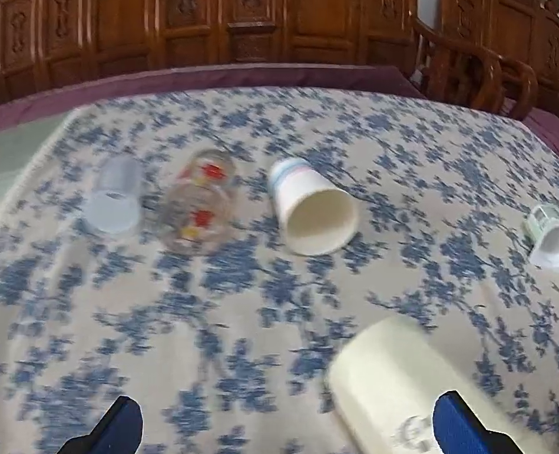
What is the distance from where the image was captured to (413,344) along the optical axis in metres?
0.189

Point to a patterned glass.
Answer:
(201, 206)

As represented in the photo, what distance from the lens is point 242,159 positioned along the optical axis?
1.511 feet

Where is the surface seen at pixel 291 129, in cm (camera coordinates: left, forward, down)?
(-1.7, 52.9, -14.6)

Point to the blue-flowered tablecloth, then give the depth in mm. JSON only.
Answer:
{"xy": [230, 342], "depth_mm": 262}

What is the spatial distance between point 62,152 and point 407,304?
0.533 m

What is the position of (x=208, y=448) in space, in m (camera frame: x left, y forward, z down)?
(0.047, 0.199, 0.141)

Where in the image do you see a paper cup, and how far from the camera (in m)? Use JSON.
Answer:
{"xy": [313, 206], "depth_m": 0.310}

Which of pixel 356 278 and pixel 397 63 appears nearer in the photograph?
pixel 356 278

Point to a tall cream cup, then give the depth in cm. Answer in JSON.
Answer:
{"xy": [399, 425], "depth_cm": 15.9}

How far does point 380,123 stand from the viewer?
0.578 meters

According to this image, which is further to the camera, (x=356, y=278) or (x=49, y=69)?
(x=49, y=69)

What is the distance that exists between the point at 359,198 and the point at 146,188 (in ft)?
0.812

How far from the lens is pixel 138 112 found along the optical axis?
1.928ft

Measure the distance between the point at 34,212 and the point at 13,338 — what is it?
189 mm

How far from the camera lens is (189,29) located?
114.0 centimetres

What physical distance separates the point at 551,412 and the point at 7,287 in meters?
0.526

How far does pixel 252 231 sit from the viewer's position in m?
0.357

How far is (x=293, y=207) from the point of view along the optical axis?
29.9 centimetres

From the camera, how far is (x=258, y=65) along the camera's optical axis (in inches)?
45.84

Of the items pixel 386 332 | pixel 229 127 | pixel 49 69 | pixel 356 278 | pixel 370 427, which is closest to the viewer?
pixel 370 427
